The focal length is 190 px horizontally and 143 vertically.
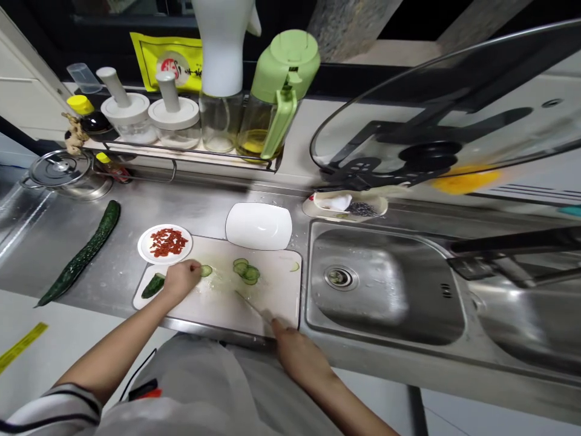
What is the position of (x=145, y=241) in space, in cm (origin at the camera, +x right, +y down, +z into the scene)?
(-37.3, 8.7, 42.1)

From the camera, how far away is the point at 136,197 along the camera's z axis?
0.501 metres

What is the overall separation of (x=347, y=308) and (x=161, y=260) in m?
0.643

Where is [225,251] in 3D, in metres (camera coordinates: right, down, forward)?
(-0.167, 0.122, 0.503)

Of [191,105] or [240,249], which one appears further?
[240,249]

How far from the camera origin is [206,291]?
44.6 cm

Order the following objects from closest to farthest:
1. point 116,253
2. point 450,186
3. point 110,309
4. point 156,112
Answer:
1. point 156,112
2. point 110,309
3. point 116,253
4. point 450,186

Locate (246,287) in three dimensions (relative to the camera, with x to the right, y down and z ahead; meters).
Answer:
(-0.103, 0.232, 0.486)

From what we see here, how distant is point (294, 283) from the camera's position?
0.532 metres

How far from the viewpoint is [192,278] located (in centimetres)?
38.8

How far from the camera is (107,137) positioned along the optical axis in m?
0.252

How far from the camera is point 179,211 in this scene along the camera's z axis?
51.5 centimetres

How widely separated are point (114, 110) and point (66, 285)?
547 millimetres

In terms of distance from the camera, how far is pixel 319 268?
80.0cm

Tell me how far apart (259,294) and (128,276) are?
347 mm

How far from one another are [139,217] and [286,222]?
1.461 feet

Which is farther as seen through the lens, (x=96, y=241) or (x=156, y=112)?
(x=96, y=241)

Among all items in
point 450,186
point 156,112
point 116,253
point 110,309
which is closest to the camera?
point 156,112

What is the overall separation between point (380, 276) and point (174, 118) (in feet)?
2.944

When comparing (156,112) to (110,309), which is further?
(110,309)

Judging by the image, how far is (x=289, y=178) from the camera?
0.591 meters

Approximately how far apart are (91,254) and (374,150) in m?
0.740

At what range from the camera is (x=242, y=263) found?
0.504 m
